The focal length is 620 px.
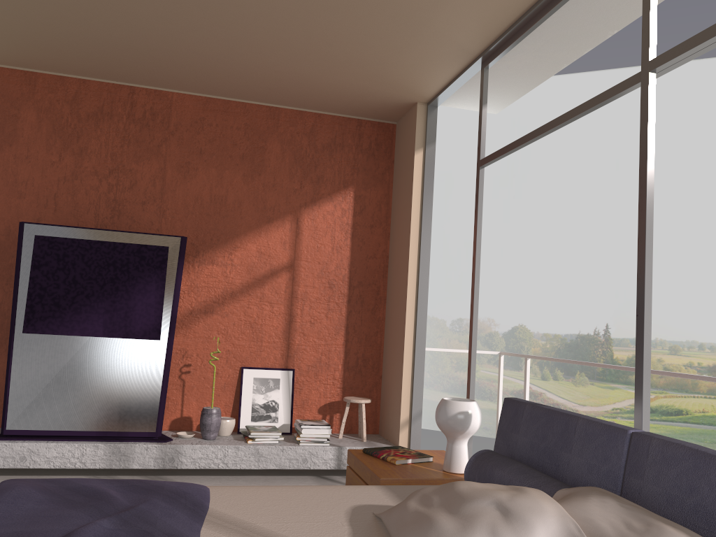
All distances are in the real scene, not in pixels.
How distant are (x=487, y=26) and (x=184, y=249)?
2.78 m

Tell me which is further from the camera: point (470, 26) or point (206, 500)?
point (470, 26)

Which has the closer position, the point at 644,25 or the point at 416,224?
the point at 644,25

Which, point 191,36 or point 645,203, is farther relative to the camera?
point 191,36

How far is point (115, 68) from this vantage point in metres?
4.95

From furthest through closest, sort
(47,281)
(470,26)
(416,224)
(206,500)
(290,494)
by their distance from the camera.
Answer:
(416,224) → (47,281) → (470,26) → (290,494) → (206,500)

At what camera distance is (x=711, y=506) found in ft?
5.24

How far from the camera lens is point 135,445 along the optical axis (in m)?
4.53

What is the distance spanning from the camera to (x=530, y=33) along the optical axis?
150 inches

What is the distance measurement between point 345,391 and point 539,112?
18762 mm

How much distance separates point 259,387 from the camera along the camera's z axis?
5.31 m

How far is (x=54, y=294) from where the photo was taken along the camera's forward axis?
4613 millimetres

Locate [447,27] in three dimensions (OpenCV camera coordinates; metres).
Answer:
(0.57, -1.54, 3.95)

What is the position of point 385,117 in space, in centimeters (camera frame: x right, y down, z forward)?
(26, -139, 573)

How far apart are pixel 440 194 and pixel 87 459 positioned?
19720 mm

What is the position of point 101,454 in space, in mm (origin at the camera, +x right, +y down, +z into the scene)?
(-1848, 1339, 4471)

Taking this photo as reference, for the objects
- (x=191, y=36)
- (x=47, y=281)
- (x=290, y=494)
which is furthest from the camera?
(x=47, y=281)

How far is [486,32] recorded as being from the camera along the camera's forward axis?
3990mm

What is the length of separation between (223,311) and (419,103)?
8.03 ft

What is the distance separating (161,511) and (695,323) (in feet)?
66.8

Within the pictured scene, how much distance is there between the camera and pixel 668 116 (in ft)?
65.8

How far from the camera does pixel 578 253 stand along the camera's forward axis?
2077 centimetres

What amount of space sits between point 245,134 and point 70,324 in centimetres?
215
